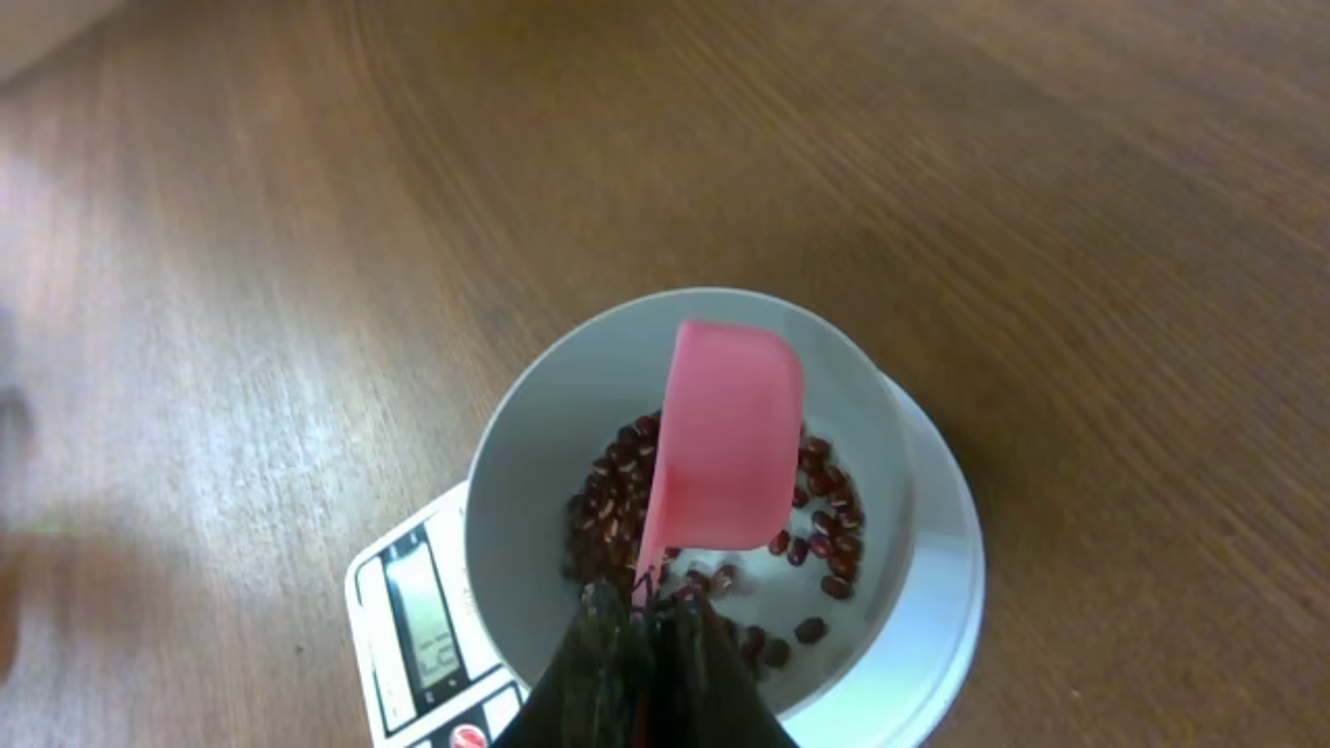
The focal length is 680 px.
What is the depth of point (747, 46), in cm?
37.3
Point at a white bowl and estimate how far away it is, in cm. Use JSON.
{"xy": [593, 383], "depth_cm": 21.6}
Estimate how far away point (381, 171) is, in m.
0.42
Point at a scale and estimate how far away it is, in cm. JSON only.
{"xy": [445, 697], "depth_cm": 23.4}
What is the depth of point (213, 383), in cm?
37.5
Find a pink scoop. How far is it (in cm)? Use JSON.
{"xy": [732, 414], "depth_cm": 11.0}
